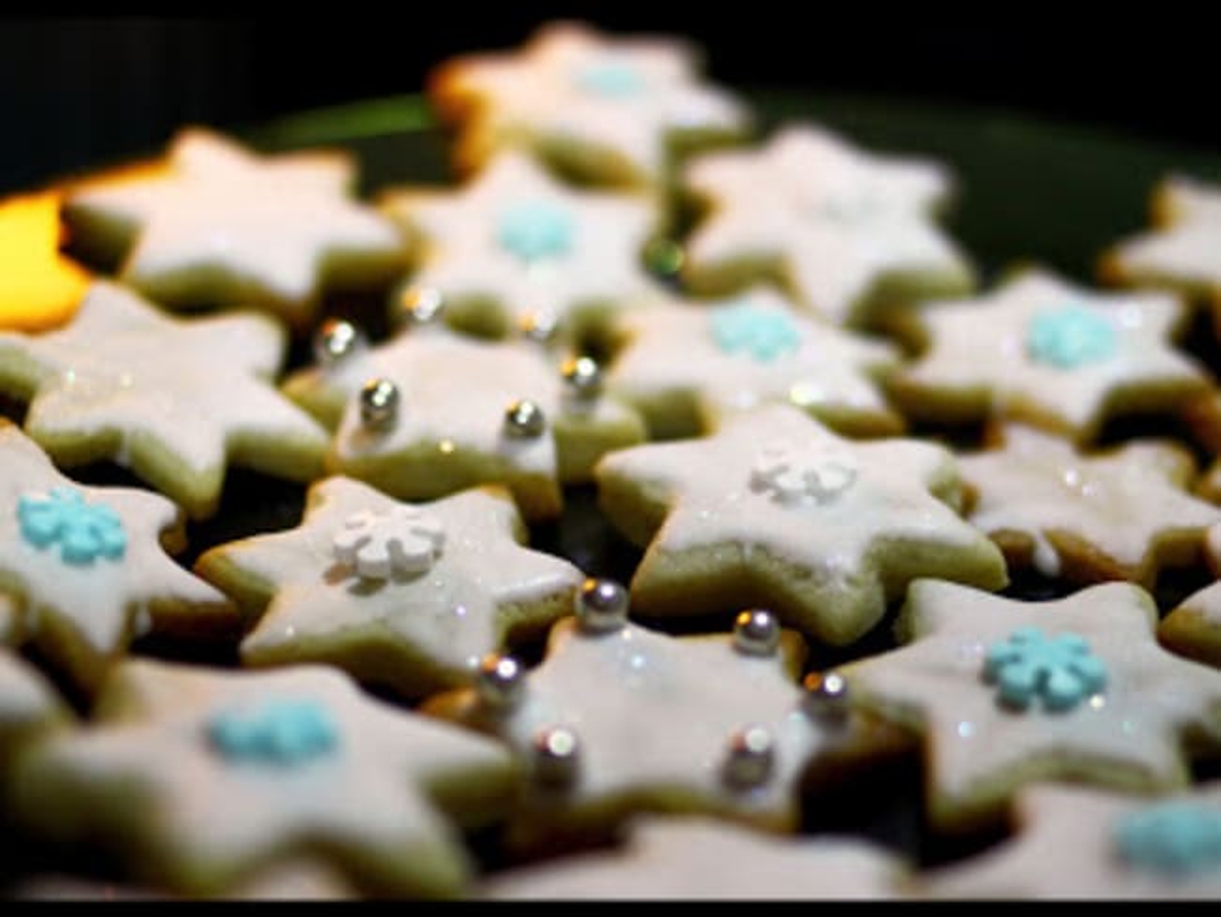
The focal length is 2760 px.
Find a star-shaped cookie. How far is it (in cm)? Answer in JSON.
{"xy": [265, 782], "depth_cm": 28.8}
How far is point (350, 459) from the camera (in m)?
0.364
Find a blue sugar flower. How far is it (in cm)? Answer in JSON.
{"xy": [275, 733], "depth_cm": 29.1}
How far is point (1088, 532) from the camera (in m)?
0.356
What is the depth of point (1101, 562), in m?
0.353
